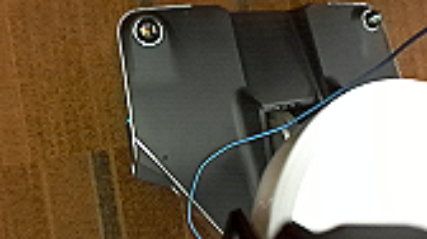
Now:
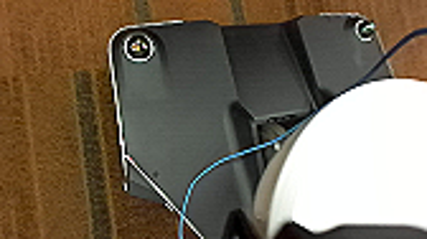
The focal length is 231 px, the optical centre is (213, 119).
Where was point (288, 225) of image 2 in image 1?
on the gripper
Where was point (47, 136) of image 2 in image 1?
[67, 221]
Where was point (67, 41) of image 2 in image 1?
[84, 122]
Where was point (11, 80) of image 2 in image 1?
[29, 166]
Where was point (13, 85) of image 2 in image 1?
[32, 172]
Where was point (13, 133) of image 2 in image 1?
[34, 221]
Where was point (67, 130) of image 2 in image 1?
[87, 214]
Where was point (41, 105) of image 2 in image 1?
[61, 190]
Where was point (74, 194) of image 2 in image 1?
out of view
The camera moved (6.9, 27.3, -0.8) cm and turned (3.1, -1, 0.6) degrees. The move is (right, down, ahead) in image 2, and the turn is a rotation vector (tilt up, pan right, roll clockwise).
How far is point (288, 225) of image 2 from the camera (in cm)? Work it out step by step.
Match in image 1: it moves with the camera, so can't triangulate
Estimated depth: about 12.7 cm
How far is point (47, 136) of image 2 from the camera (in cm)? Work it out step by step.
Match in image 1: (67, 221)
Lens distortion: small
Corrected for the turn = (67, 221) rotated by (-3.1, 1, -0.6) degrees = (70, 237)
Parallax in y = 237 - 136 = 101 px
Pixels from centre = 237 - 119 = 118 px
Depth = (focal length * move down - pixels from centre * move ahead) / parallax = (231 * 27.3 - 118 * (-0.8)) / 101 = (6306.3 - (-94.4)) / 101 = 6400.7 / 101 = 63.4 cm
